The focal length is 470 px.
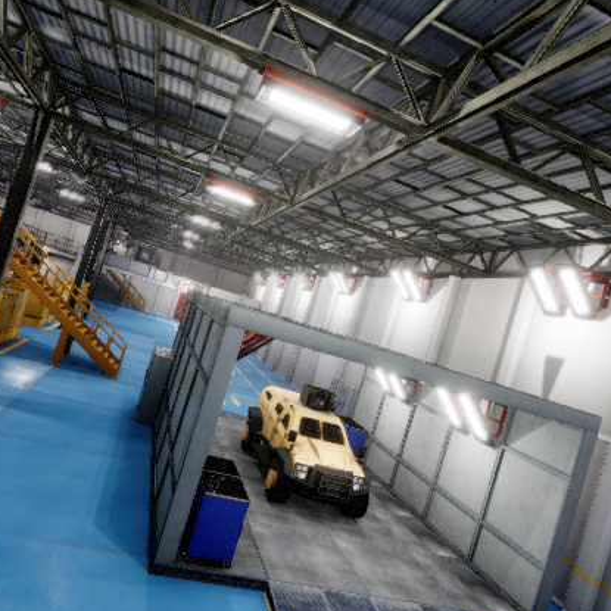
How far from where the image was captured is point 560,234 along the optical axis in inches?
559

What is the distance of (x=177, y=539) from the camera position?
761 centimetres

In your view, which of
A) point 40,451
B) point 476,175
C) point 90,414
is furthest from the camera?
point 90,414

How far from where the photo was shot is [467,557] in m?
11.8

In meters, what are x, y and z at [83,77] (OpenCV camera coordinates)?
(-6.05, -6.18, 12.24)

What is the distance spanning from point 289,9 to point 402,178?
703cm

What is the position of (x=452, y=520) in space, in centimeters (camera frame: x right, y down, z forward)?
(378, 560, 1270)

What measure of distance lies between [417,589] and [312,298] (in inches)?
986

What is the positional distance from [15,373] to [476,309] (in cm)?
1631

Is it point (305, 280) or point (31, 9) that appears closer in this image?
point (31, 9)

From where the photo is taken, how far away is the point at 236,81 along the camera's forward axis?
9.96m

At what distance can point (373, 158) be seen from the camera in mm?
9527

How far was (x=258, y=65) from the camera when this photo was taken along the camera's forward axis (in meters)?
6.80

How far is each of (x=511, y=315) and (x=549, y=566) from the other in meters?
7.75

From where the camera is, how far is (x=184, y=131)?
13.8 meters

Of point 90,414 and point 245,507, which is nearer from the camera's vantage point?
point 245,507

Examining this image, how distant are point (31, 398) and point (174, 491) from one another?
28.4 ft

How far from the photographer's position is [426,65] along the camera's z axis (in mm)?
7610

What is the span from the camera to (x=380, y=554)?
10.6 meters

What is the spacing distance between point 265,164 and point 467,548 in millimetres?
12178

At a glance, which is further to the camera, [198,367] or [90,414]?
[90,414]

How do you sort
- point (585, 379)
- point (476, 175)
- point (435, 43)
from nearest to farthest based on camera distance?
point (435, 43)
point (476, 175)
point (585, 379)

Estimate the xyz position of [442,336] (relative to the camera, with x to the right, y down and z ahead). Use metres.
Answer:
(5.18, 1.18, 18.61)
